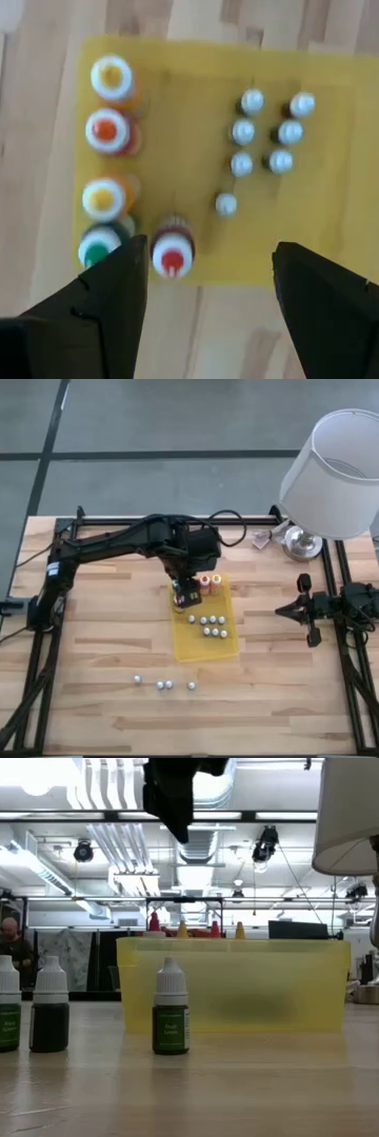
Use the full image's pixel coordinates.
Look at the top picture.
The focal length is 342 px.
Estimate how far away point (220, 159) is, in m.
0.33
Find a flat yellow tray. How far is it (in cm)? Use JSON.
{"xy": [349, 242], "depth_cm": 33.7}
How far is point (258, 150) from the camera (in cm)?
32.5
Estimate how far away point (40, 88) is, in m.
0.31
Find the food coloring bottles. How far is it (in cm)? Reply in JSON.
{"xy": [108, 130], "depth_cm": 22.0}
